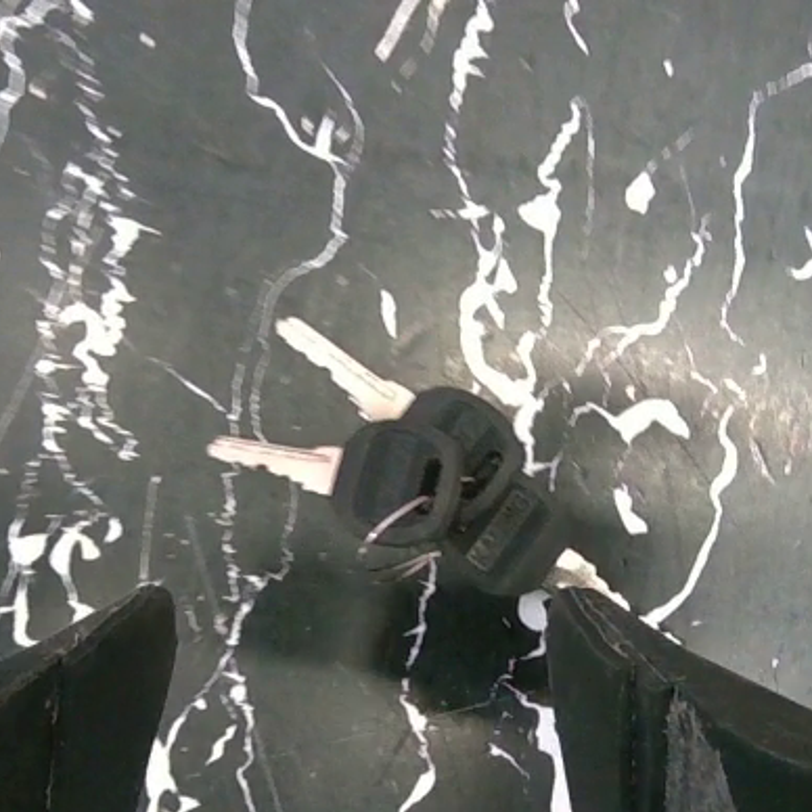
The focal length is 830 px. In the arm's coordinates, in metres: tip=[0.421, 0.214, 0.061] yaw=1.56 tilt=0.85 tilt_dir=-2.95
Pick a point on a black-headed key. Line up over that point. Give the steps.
Black-headed key: pixel (390, 480)
Spot straight below the gripper: (403, 573)
Gap right in the image: about 0.001 m
Gap up in the image: about 0.022 m
Image right, in the arm's axes = (cos(yaw), sin(yaw)) = (cos(1.56), sin(1.56)) = (0.011, 1.000)
Image up, in the arm's axes = (-sin(yaw), cos(yaw)) = (-1.000, 0.011)
Move = gap right * image right + gap up * image up = 0.001 * (0.011, 1.000) + 0.022 * (-1.000, 0.011) = (-0.022, 0.001) m
Goal = tip + move = (0.421, 0.214) + (-0.022, 0.001) = (0.399, 0.215) m
Length of the move = sqrt((-0.022)^2 + 0.001^2) = 0.022 m
Lined up to begin with (within 0.02 m)? 0.022 >= 0.02, so no
